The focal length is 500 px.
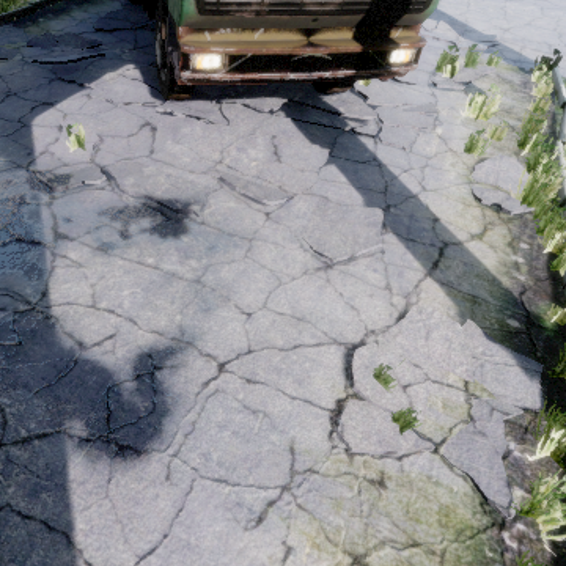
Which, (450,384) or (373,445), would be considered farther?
(450,384)

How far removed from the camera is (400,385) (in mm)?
4094

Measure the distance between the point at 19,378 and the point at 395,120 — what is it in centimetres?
598

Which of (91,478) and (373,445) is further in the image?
(373,445)

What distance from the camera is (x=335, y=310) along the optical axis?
15.0 feet

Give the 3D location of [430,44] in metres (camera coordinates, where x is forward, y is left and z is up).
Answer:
(9.89, -2.72, 4.57)

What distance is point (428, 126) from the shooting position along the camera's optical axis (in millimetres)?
7322

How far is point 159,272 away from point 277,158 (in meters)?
2.41

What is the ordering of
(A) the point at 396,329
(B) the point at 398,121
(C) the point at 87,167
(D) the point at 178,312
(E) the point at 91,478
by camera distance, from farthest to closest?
(B) the point at 398,121 > (C) the point at 87,167 > (A) the point at 396,329 > (D) the point at 178,312 > (E) the point at 91,478

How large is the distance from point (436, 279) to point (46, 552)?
156 inches

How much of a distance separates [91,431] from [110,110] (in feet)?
15.3

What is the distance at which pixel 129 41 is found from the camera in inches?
321

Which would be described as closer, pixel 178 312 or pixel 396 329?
pixel 178 312

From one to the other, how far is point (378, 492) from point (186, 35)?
4.57 m

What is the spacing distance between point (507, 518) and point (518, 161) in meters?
4.69

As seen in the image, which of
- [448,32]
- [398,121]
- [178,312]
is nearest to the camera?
[178,312]

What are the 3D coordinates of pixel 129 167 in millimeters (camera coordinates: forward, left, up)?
(5535, 1785, 1341)

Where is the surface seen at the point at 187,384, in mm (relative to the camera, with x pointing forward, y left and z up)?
(3766, 737, -755)

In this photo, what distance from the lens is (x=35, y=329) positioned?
12.6 ft

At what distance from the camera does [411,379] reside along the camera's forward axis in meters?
4.17

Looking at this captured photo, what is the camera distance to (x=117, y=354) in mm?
3819

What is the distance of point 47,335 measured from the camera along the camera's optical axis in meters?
3.81

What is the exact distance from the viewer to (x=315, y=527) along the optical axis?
3.26 metres
